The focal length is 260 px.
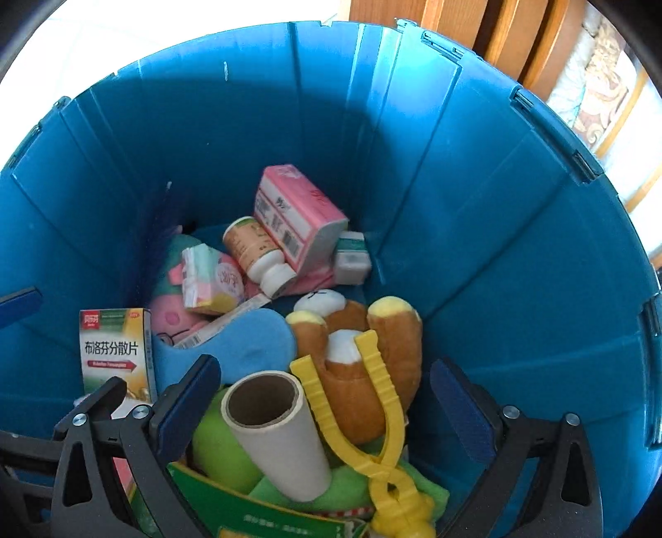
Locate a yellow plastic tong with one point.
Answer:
[394, 421]

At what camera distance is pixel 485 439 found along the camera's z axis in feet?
0.180

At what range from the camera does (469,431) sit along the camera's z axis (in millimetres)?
65

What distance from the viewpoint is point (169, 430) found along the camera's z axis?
0.188 feet

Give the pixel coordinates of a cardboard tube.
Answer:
(277, 431)

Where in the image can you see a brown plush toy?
(363, 372)

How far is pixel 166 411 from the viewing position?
61 millimetres
